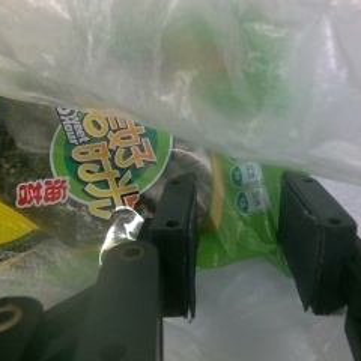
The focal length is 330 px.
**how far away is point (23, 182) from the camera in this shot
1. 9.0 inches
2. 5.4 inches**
2.

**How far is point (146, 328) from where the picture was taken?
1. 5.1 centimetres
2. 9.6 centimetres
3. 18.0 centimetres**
1.

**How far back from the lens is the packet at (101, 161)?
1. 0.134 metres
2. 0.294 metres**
1.

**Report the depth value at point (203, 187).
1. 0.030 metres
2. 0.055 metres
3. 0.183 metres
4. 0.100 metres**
4.

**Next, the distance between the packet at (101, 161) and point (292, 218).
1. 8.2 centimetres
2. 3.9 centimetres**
1.

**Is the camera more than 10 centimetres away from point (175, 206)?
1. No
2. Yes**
1.

